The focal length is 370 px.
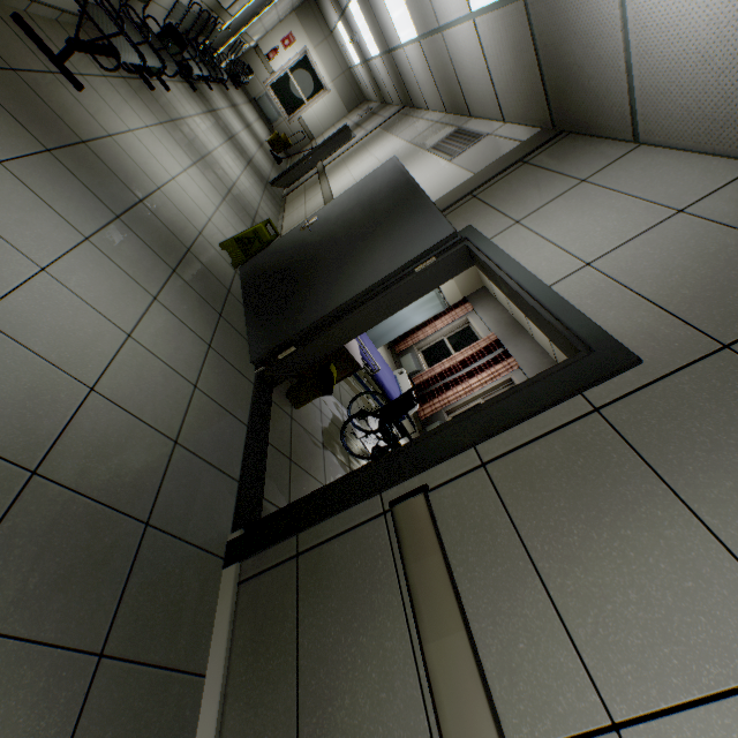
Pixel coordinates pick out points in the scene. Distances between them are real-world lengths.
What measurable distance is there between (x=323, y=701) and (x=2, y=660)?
1.00 meters

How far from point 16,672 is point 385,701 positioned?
113cm

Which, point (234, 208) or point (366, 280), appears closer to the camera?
point (366, 280)

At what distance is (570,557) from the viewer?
119cm

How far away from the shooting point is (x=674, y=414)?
1295 millimetres

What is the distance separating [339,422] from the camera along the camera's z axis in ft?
14.6

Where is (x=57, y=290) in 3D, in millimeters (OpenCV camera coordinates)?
(-1625, -412, 1923)

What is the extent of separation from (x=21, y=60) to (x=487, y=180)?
3.65 meters

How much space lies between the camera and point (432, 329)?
10.4 metres

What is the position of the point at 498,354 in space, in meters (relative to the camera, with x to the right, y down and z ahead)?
(2.99, -0.33, 8.51)

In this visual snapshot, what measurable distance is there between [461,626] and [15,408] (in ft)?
6.07

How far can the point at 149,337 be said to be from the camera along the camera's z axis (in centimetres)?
234

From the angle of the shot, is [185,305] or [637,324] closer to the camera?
[637,324]

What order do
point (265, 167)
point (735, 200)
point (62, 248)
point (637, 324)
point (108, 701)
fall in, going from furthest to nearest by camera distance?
1. point (265, 167)
2. point (62, 248)
3. point (735, 200)
4. point (637, 324)
5. point (108, 701)

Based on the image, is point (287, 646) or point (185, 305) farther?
point (185, 305)

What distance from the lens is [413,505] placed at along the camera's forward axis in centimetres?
155

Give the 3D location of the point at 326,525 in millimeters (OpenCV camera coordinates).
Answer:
(-204, 756, 1786)

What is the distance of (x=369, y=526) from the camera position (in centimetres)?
166

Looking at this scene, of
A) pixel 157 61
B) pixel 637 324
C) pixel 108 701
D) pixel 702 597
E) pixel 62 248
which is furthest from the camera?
pixel 157 61

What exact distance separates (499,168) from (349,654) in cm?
366

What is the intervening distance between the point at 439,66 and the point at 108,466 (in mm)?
5849

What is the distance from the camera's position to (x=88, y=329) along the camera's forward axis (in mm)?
1967

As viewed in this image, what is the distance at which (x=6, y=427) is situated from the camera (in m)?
1.41
